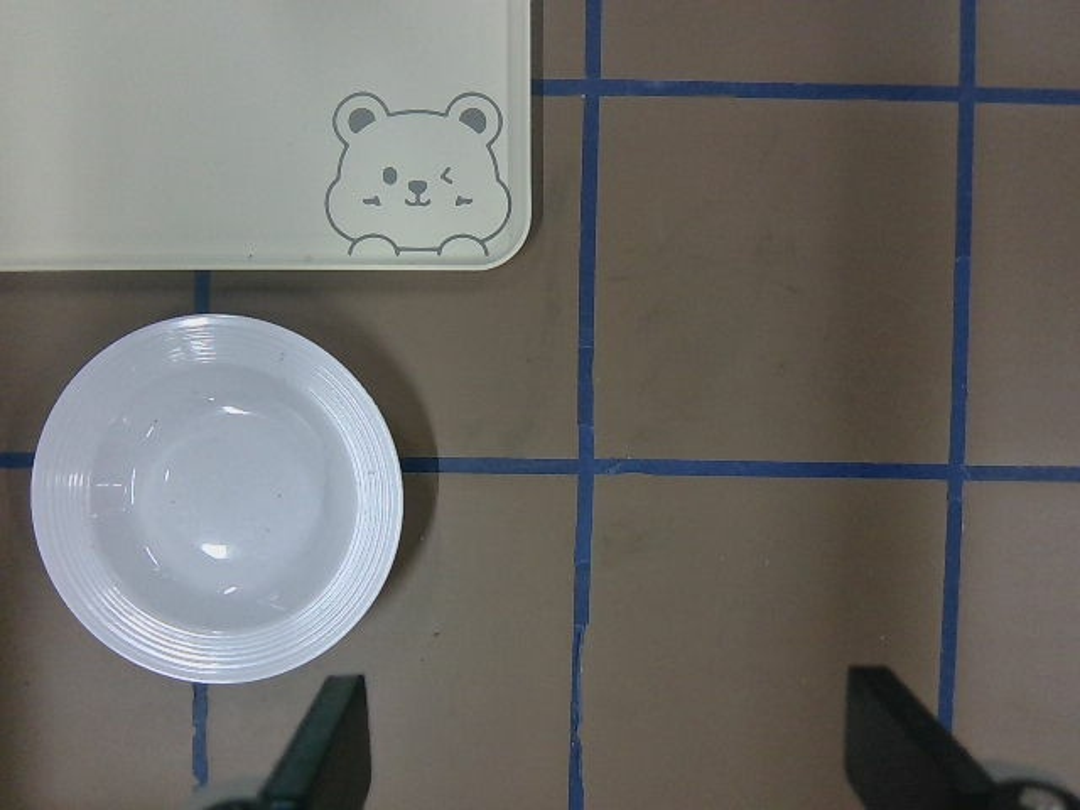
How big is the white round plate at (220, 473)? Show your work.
Real span ≈ 22.2 cm
Edge pixels: (32, 499), (400, 499)
Apparent span = 400 − 32 = 368 px
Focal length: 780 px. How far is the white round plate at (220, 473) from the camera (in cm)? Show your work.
Depth = focal length × real span / apparent span = 780 × 22.2 / 368 = 47.1 cm
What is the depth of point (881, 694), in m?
0.133
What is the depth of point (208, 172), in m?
0.495
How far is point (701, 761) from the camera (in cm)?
51.2
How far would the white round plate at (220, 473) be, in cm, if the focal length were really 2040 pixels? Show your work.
Depth = focal length × real span / apparent span = 2040 × 22.2 / 368 = 123.1 cm
